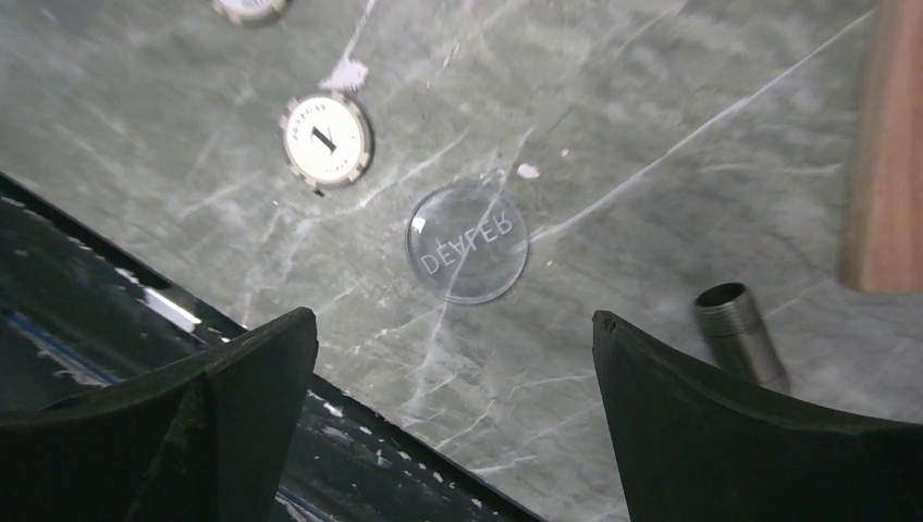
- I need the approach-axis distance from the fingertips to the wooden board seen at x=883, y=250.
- 23mm
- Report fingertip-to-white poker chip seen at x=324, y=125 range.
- 98mm
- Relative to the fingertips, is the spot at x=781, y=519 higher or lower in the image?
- lower
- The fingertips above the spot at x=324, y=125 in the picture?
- no
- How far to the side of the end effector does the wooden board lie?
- 146mm to the right
